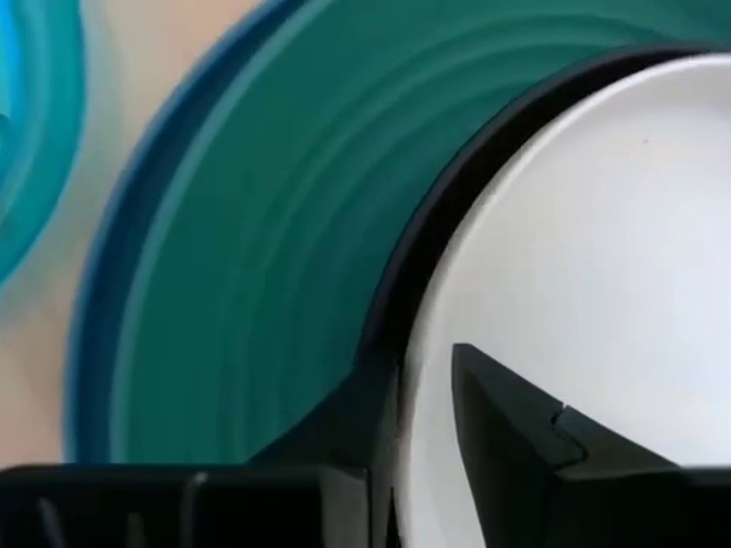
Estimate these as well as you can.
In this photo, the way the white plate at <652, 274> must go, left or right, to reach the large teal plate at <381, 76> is left.
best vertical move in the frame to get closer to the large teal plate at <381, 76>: up
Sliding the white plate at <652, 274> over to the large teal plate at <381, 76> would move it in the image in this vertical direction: up.
